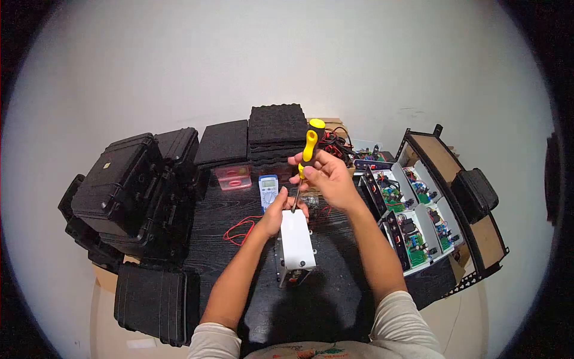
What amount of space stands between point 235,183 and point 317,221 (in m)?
0.352

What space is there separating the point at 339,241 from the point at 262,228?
315 millimetres

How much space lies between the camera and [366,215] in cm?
31.5

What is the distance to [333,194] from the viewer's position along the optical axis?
0.311 meters

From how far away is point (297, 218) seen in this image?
406 mm

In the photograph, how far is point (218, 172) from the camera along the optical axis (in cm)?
67.2

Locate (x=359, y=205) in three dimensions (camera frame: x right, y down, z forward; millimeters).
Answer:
(147, 48, 314)

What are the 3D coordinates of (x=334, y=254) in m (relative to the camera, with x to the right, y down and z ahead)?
(0.177, 0.244, 0.539)

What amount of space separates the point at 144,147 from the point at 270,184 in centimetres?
42.0

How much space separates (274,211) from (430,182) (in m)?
0.672

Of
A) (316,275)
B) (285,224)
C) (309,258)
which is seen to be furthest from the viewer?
(316,275)

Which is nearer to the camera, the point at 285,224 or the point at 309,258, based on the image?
the point at 309,258

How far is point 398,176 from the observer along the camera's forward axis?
2.038 feet

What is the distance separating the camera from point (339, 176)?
1.031 ft

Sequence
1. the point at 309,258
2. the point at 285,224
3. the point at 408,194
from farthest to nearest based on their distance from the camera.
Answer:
the point at 408,194
the point at 285,224
the point at 309,258

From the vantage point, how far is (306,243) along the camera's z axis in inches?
14.30

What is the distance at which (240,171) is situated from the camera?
68.7 cm

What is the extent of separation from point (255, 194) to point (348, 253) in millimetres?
418

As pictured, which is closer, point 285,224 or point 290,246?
point 290,246

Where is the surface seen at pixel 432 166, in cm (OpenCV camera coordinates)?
(73.2, -6.0, 65.3)

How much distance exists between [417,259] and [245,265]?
20.14 inches

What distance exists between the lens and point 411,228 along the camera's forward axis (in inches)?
18.70
